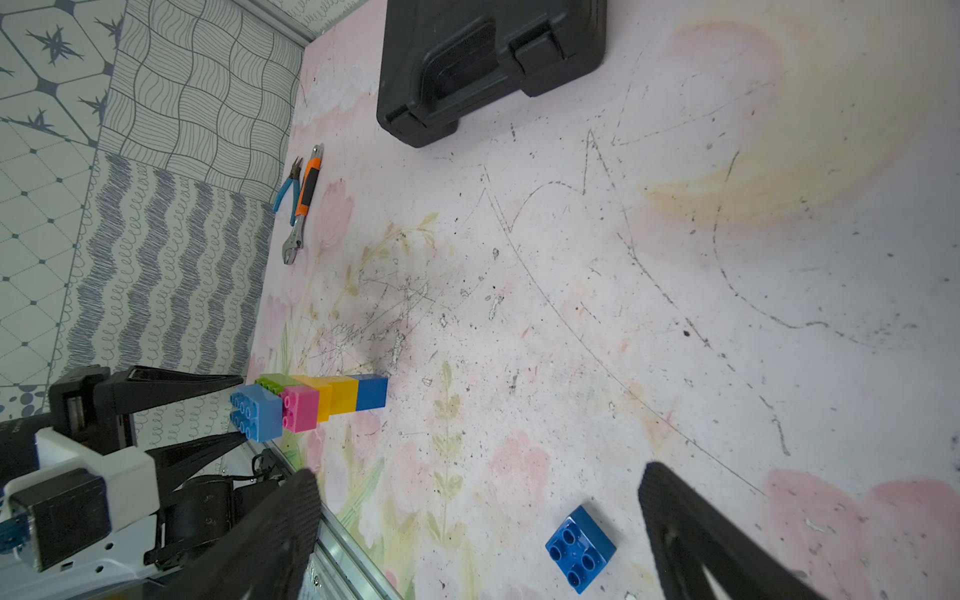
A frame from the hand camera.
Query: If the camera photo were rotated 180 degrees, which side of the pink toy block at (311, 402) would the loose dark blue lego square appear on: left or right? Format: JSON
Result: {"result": "left"}
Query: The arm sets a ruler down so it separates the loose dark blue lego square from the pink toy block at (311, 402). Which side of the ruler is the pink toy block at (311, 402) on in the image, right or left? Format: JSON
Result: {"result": "left"}
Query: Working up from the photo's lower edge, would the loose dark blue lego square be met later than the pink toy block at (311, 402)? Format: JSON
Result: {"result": "no"}
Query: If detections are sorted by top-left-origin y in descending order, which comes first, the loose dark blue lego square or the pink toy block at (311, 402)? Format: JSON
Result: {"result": "the loose dark blue lego square"}
